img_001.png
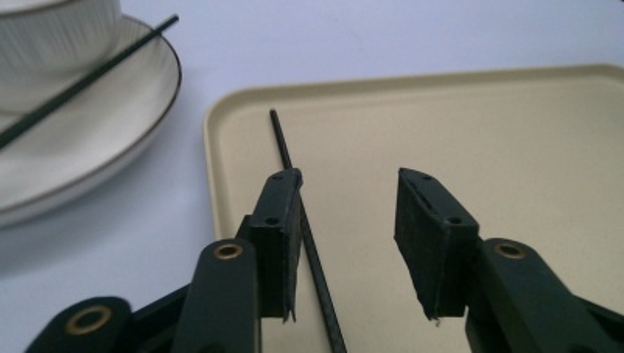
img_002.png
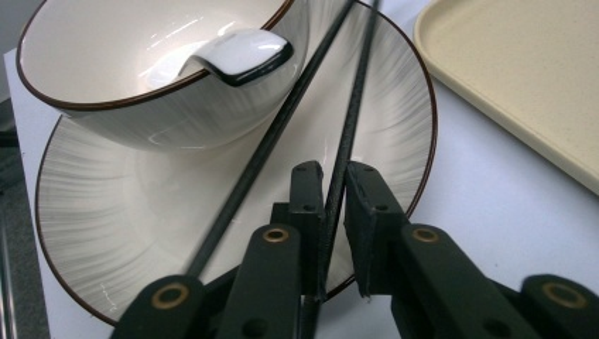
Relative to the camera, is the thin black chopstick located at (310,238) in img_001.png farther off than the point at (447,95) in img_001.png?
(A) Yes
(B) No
B
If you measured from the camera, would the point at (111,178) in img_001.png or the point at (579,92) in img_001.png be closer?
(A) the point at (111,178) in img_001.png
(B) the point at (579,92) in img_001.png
A
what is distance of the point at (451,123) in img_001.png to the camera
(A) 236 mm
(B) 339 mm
A
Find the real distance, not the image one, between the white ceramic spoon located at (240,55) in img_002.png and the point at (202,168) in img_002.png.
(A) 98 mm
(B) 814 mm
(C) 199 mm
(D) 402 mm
A
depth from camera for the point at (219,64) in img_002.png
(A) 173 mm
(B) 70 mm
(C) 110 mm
B
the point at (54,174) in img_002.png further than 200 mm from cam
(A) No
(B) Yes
A
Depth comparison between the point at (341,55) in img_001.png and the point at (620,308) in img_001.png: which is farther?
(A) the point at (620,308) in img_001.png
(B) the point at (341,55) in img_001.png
B
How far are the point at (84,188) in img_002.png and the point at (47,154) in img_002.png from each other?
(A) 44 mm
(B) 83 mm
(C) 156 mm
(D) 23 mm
D
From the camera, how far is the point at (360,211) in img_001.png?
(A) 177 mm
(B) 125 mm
A
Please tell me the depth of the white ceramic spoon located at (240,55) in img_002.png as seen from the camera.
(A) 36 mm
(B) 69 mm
B
